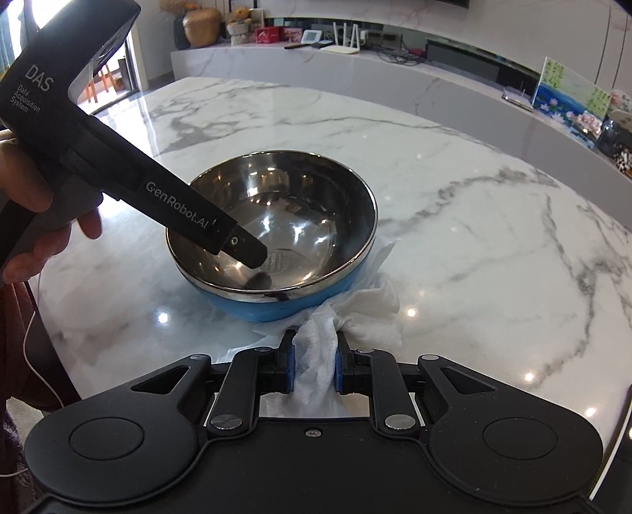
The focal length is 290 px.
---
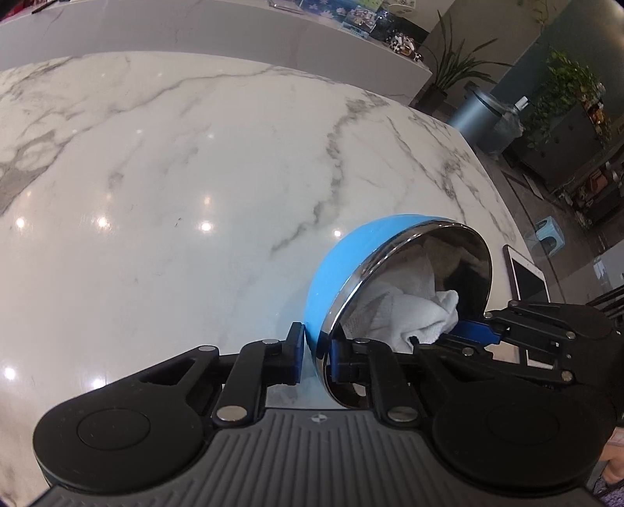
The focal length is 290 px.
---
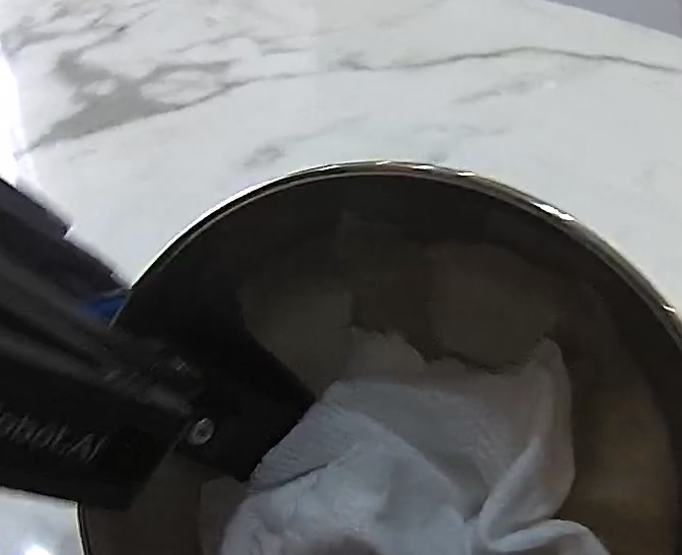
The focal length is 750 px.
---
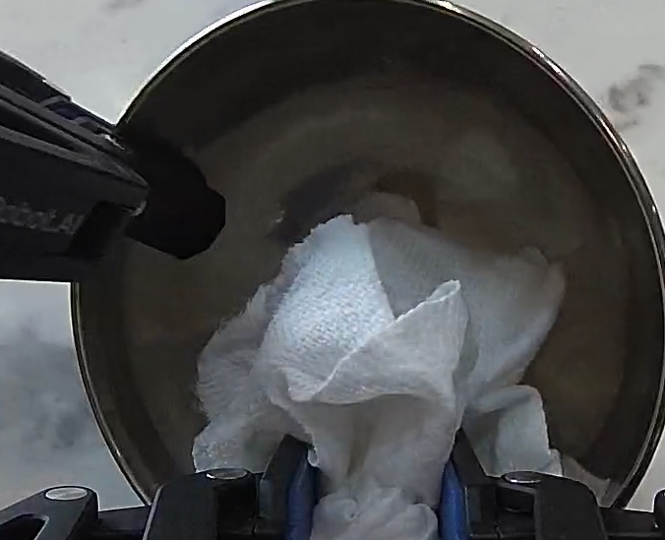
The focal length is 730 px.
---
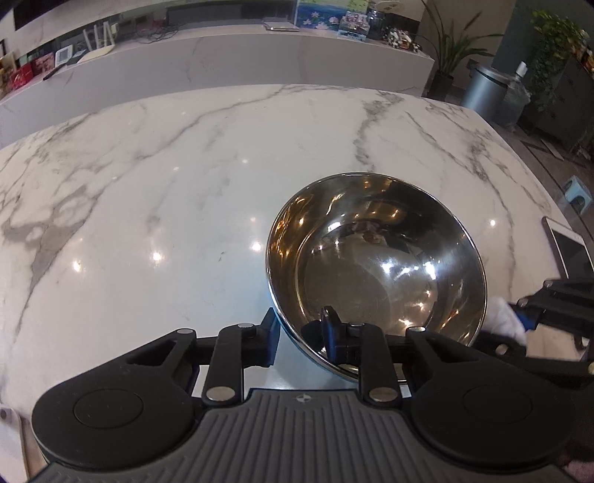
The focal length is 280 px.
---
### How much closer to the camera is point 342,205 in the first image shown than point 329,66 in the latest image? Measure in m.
0.98 m

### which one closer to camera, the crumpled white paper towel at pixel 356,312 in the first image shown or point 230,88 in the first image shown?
The crumpled white paper towel at pixel 356,312 in the first image shown

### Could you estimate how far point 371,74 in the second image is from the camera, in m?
1.28 m

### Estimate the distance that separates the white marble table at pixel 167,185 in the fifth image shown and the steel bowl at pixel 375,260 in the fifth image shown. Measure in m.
0.21 m

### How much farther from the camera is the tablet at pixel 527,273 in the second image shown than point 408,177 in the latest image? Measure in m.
0.09 m

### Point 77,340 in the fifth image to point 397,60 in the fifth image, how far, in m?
1.64 m

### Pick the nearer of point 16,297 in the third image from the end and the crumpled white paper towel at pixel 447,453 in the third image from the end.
Point 16,297 in the third image from the end

